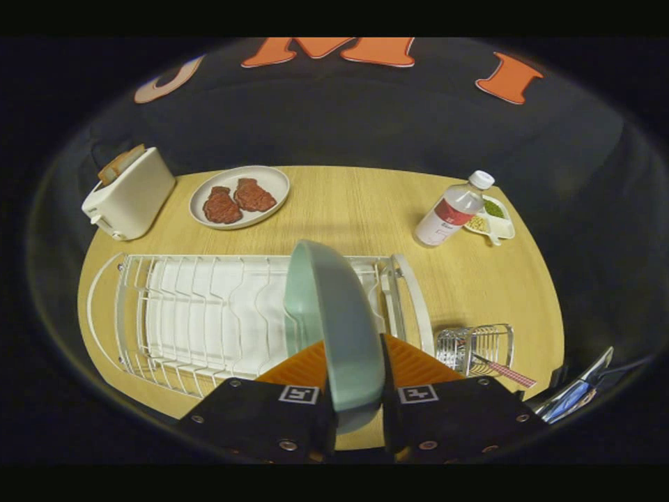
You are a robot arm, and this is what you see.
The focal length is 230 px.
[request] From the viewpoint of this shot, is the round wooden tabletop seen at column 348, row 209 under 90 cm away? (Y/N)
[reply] Y
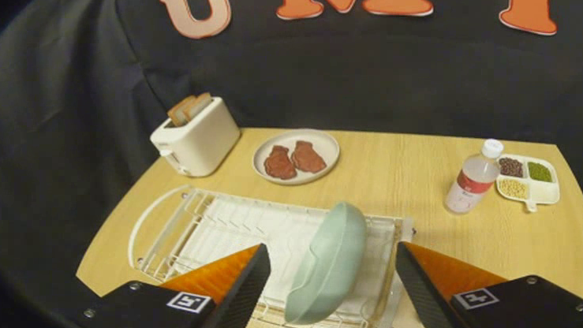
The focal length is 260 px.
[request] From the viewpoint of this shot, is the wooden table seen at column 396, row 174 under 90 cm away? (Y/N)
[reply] Y
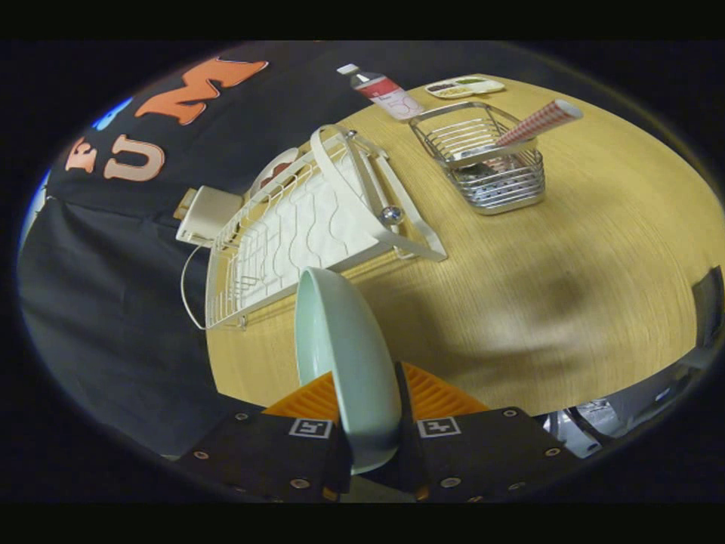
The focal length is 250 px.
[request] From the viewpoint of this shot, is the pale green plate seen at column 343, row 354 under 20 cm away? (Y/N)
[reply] Y
